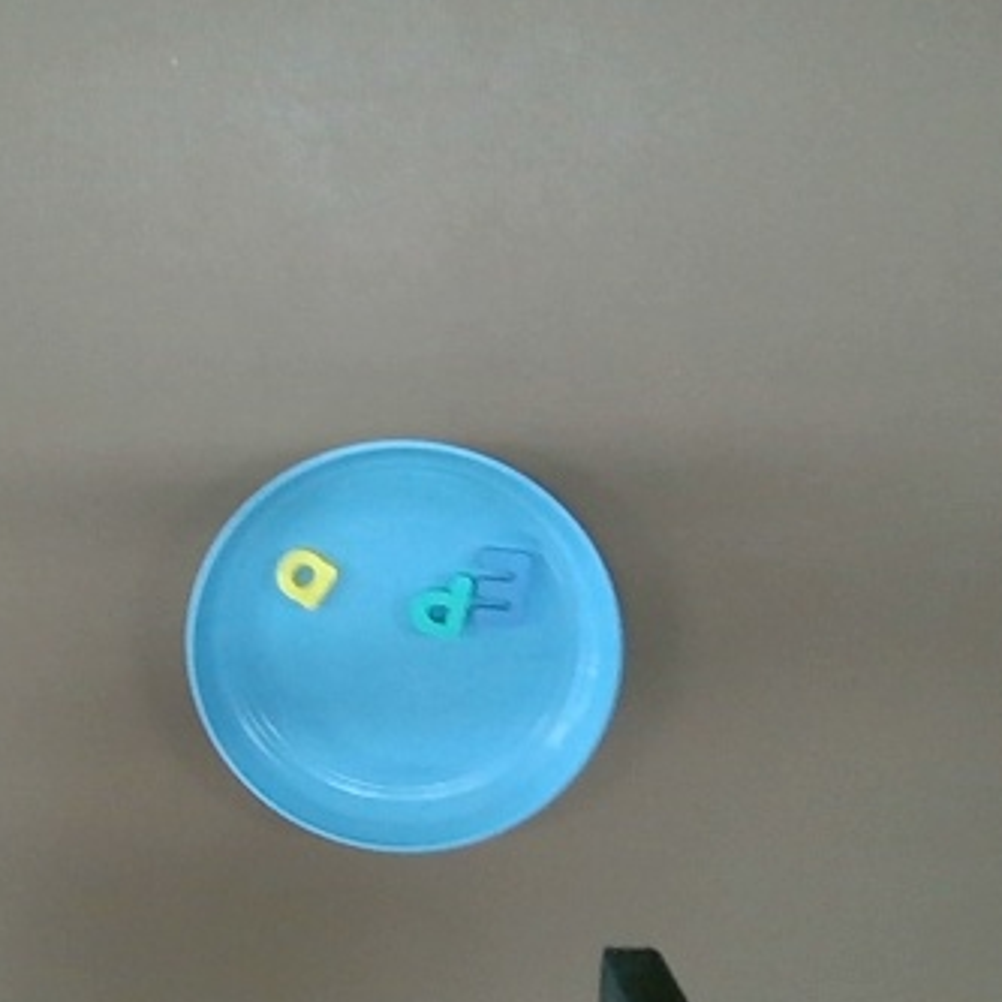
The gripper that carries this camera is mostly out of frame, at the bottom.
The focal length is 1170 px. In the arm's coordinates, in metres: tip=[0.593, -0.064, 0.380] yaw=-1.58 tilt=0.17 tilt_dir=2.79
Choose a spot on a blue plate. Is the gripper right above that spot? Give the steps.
Blue plate: at (389, 759)
Where the gripper would land: (359, 466)
Error right in the picture: about 0.012 m
Error up in the picture: about -0.146 m
Picture right, in the arm's axes = (cos(yaw), sin(yaw)) = (cos(-1.58), sin(-1.58)) = (-0.009, -1.000)
Picture up, in the arm's axes = (-sin(yaw), cos(yaw)) = (1.000, -0.009)
Move = error right * picture right + error up * picture up = 0.012 * (-0.009, -1.000) + (-0.146) * (1.000, -0.009) = (-0.146, -0.011) m
New position = tip + move = (0.593, -0.064) + (-0.146, -0.011) = (0.447, -0.075) m
Length of the move = sqrt((-0.146)^2 + (-0.011)^2) = 0.146 m
Lined up (within 0.02 m)? 0.146 >= 0.02, so no
